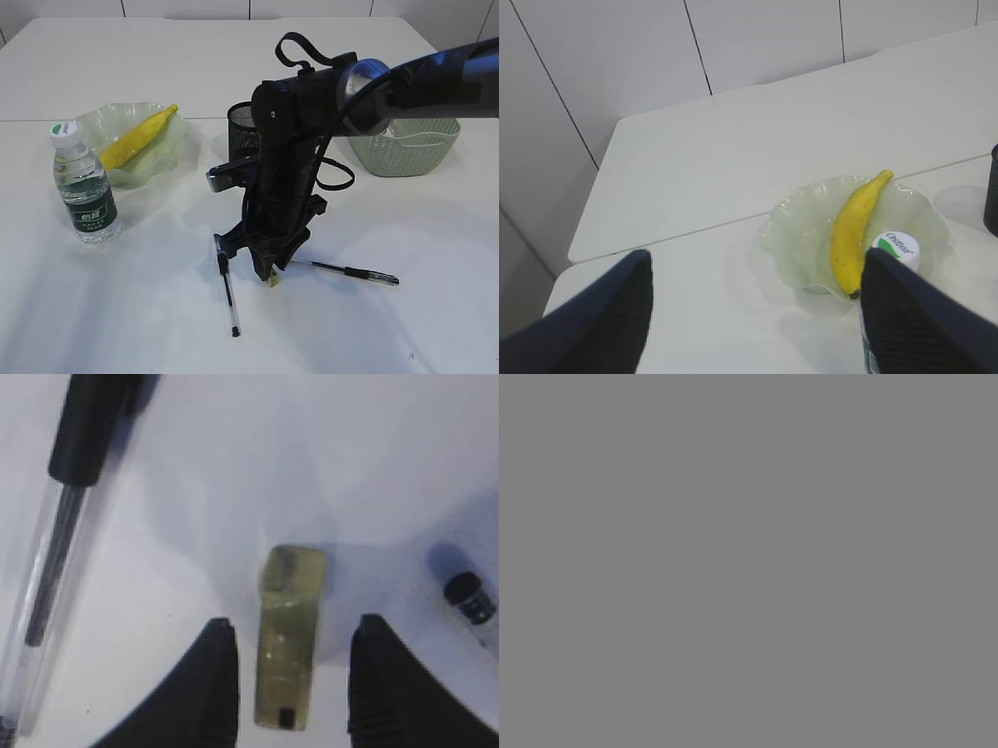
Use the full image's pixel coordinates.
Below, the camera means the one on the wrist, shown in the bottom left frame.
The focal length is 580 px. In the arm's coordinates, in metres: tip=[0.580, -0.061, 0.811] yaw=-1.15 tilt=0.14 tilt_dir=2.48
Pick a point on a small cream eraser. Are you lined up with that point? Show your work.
Small cream eraser: at (290, 641)
Going straight down, the gripper lands at: (289, 633)
Error right in the picture ≈ 0.001 m
Error up in the picture ≈ 0.003 m
Picture right, in the arm's axes = (cos(yaw), sin(yaw)) = (cos(-1.15), sin(-1.15)) = (0.408, -0.913)
Picture up, in the arm's axes = (-sin(yaw), cos(yaw)) = (0.913, 0.408)
Move = error right × picture right + error up × picture up = 0.001 × (0.408, -0.913) + 0.003 × (0.913, 0.408) = (0.003, 0.000) m
Goal = tip + move = (0.580, -0.061) + (0.003, 0.000) = (0.583, -0.061) m
Distance to move = √(0.003² + 0.000²) = 0.003 m
Lined up (within 0.02 m)? 0.003 < 0.02, so yes
